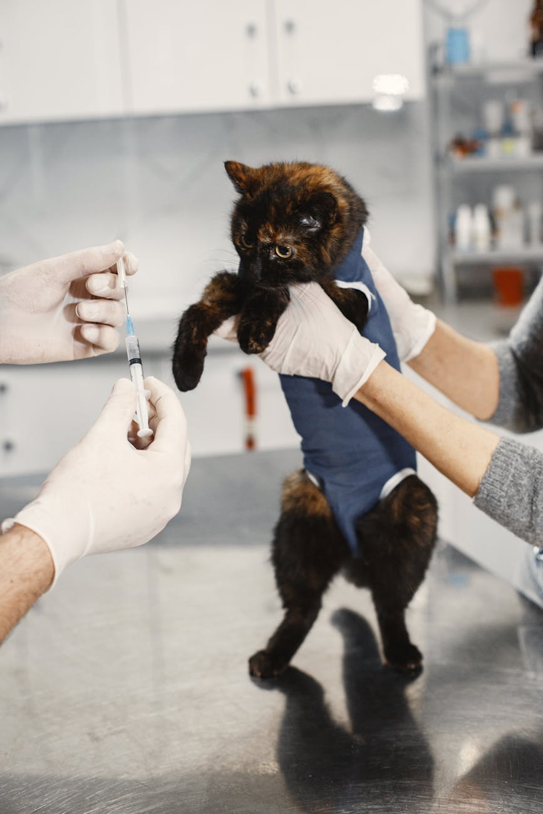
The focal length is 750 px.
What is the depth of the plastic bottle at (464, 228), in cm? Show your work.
Edge pixels: (463, 204), (463, 252)
Real size ~ 19.7 cm
Apparent size = 252 - 204 = 48 px
Depth = focal length * real size / apparent size = 750 * 19.7 / 48 = 307.8 cm
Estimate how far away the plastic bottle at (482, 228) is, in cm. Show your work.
Edge pixels: (480, 203), (483, 253)
Real size ~ 20.1 cm
Apparent size = sqrt((483 - 480)**2 + (253 - 203)**2) = 50 px
Depth = focal length * real size / apparent size = 750 * 20.1 / 50 = 301.5 cm
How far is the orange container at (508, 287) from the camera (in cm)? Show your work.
Edge pixels: (508, 266), (508, 307)
Real size ~ 17.9 cm
Apparent size = 307 - 266 = 41 px
Depth = focal length * real size / apparent size = 750 * 17.9 / 41 = 327.4 cm
